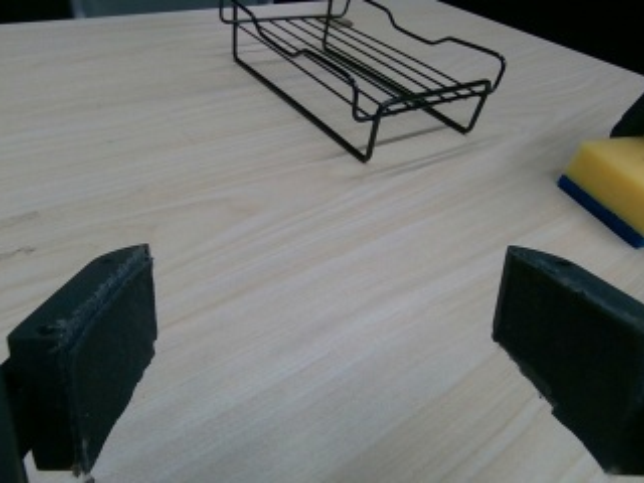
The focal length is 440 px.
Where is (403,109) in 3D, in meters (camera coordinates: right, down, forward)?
(0.058, -0.095, 0.320)

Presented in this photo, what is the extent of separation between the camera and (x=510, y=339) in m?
0.10

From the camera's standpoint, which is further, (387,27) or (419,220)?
(387,27)

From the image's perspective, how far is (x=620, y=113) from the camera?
43.1cm

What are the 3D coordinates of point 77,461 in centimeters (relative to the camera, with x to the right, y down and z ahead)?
(-3.8, 3.4, 6.5)

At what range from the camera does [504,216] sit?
281 mm

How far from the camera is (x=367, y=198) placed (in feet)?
0.90

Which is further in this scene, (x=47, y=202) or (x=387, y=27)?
(x=387, y=27)

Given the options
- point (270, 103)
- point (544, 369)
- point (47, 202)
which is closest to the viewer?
point (544, 369)

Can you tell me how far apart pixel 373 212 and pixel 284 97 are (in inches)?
5.83

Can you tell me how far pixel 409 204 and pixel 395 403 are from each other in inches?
5.33

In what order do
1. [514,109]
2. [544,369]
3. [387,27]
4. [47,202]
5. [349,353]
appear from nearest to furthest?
1. [544,369]
2. [349,353]
3. [47,202]
4. [514,109]
5. [387,27]

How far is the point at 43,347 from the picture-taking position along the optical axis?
59mm

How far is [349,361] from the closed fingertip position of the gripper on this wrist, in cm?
8.5

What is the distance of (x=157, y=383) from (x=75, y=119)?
8.66 inches

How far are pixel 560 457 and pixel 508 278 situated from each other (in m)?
0.12

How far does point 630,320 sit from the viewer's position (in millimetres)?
70

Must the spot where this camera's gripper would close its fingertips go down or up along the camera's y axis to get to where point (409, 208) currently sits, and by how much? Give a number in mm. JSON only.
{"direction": "up", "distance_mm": 28}

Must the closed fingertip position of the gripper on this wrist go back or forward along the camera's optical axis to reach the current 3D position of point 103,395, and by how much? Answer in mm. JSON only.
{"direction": "back", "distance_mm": 43}

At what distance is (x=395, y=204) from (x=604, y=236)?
5.12 inches

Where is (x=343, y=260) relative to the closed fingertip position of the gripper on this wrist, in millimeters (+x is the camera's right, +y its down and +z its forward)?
(10, 2, 116)

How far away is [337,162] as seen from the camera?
30.0 centimetres

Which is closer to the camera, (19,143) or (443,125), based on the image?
(19,143)

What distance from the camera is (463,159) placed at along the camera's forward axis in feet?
1.07

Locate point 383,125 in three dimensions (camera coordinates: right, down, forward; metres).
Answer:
(0.047, -0.091, 0.348)

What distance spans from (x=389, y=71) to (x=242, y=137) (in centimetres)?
19.9

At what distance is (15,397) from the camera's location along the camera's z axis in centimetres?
6.0
